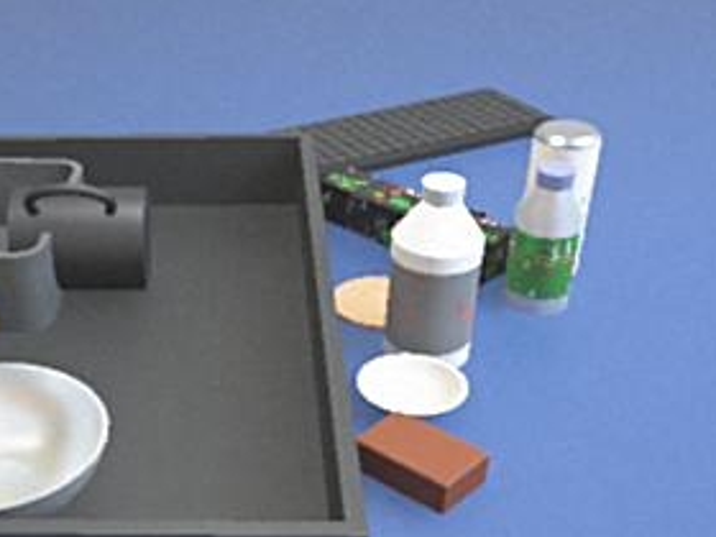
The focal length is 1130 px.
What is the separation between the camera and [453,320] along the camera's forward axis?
885mm

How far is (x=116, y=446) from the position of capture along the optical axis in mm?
785

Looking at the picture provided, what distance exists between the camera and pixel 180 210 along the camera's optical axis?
113.8cm

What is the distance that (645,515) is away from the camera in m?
0.764

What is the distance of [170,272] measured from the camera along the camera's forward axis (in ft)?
3.353

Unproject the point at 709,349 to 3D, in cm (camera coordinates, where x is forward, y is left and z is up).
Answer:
(95.8, -27.8, -6.7)

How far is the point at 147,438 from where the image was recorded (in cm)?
79.6

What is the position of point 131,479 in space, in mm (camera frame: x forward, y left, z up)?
(753, 153, -143)

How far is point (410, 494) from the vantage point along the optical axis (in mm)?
758

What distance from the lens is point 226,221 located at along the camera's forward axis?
112.2 centimetres

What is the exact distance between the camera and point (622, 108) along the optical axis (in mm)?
1447
